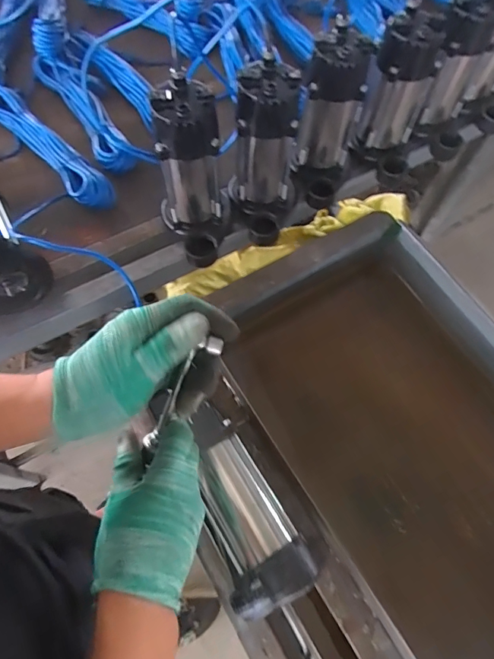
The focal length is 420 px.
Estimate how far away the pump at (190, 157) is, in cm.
63.4
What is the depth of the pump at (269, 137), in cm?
65.4
